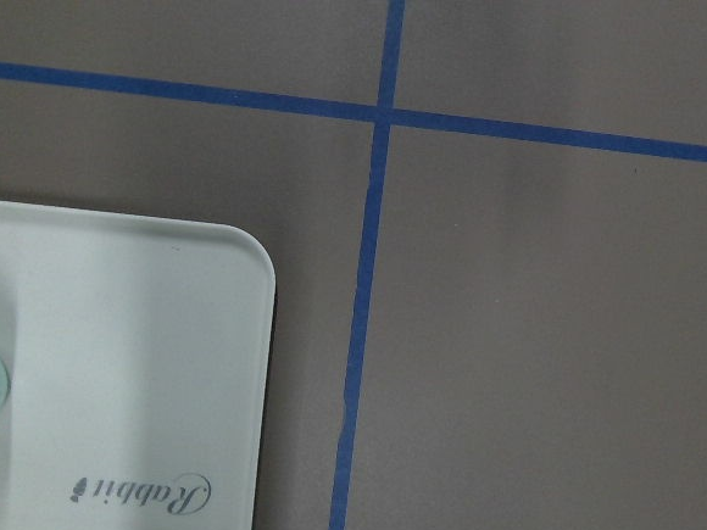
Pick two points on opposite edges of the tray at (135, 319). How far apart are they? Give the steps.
True size ≈ 15.9 cm
Edge pixels: (11, 383), (262, 407)
Size in pixels = √((262 − 11)² + (407 − 383)²) = 252 px
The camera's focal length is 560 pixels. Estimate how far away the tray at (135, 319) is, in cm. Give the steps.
Distance from the camera = focal length × true size ÷ size in pixels = 560 × 15.9 ÷ 252 = 35.3 cm
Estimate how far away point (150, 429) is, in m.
0.358
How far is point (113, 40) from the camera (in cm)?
34.9
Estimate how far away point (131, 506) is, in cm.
35.9
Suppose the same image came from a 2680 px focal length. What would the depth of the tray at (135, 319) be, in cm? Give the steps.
Distance from the camera = focal length × true size ÷ size in pixels = 2680 × 15.9 ÷ 252 = 169.1 cm
